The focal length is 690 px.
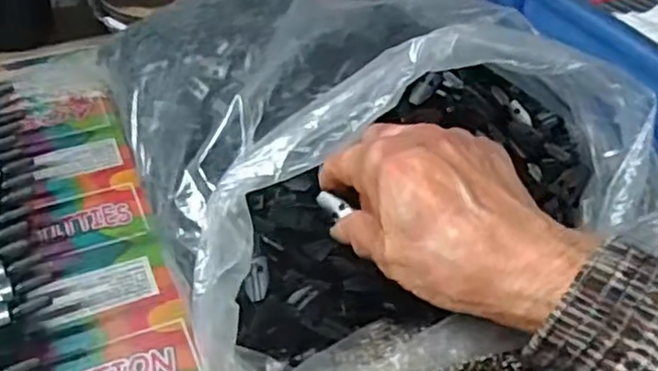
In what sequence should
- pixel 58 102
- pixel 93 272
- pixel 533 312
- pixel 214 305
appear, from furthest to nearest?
pixel 58 102 > pixel 93 272 > pixel 214 305 > pixel 533 312

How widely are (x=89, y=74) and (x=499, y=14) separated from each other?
1.059ft

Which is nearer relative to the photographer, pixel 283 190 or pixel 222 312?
pixel 222 312

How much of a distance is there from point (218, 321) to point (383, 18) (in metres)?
0.161

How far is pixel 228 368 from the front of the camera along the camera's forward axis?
29.2 centimetres

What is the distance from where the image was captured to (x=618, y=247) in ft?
0.873

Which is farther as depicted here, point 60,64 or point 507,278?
point 60,64

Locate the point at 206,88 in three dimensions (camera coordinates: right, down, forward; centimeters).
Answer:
(-7.1, -5.6, 39.5)

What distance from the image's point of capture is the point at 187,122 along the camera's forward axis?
0.368 meters

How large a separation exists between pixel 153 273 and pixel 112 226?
0.048 m

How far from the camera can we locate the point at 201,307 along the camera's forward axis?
0.946ft

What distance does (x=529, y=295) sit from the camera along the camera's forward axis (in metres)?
0.262

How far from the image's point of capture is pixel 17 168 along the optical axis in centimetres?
39.2

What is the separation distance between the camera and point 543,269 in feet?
0.861

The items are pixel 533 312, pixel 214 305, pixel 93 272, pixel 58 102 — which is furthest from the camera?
pixel 58 102

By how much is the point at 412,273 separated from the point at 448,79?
0.535 feet

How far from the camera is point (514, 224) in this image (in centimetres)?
27.3

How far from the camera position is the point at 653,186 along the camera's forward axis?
1.117 feet

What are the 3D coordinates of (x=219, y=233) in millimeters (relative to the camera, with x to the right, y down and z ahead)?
(-47, 20, 292)

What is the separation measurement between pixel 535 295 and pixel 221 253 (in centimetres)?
12.6

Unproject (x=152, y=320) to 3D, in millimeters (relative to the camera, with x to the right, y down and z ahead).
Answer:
(-91, 69, 351)

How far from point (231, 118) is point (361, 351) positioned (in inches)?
4.83

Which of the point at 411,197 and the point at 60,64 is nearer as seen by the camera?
the point at 411,197
